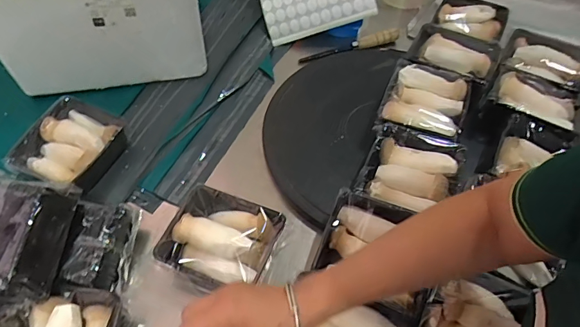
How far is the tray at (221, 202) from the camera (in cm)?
55.3
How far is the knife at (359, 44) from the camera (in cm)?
81.4
